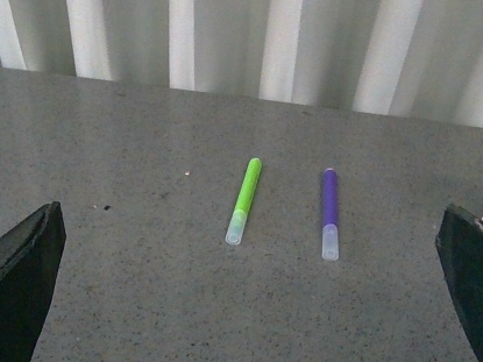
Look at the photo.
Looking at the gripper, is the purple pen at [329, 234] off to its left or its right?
right
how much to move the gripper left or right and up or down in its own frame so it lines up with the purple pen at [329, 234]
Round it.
right: 12 cm, then down: 26 cm
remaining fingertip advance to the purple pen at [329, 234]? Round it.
27 cm
